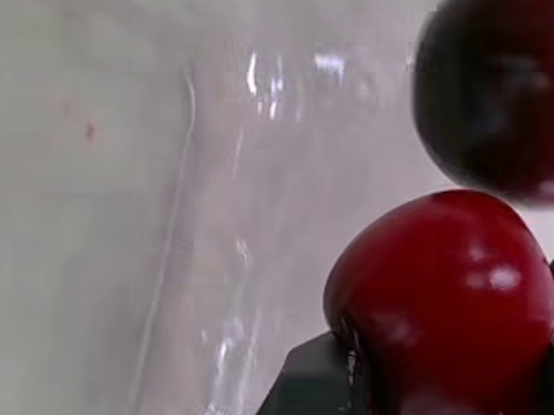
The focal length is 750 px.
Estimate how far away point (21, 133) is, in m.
0.142
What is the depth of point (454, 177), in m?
0.110
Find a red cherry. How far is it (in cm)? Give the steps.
Position in the image: (444, 288)
Endpoints: (370, 360), (551, 271)
Size in pixels = √((551 − 370)² + (360 − 271)²) = 202 px
Real size ≈ 2.5 cm
Depth = focal length × real size / size in pixels = 750 × 2.5 / 202 = 9.3 cm
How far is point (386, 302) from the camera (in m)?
0.088
